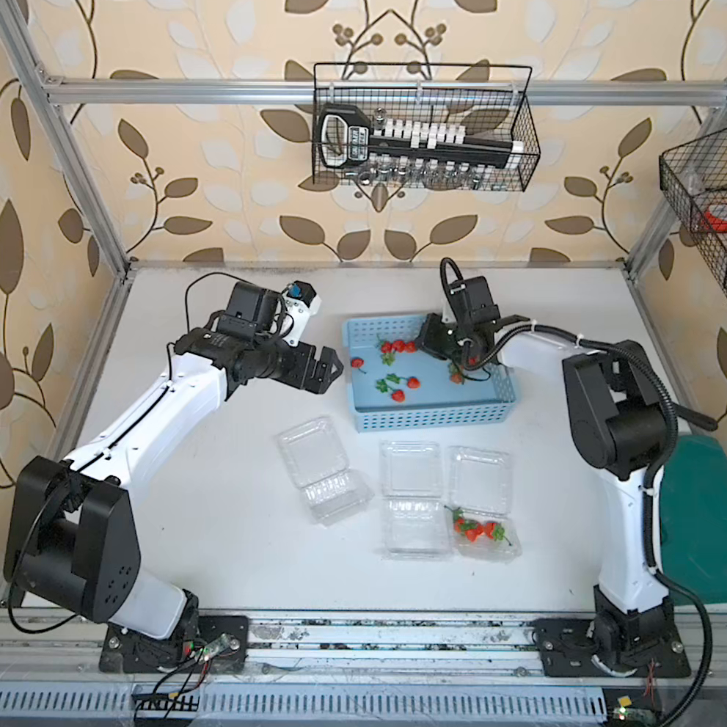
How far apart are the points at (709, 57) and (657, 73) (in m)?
0.084
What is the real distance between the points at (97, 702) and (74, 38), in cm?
99.9
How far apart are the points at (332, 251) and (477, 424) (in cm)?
52.4
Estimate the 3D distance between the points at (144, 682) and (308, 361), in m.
0.495
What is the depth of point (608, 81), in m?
0.929
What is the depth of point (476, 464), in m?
0.922
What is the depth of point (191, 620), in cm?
67.1
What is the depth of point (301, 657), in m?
0.750
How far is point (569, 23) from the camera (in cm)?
86.8
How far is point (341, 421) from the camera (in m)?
0.972
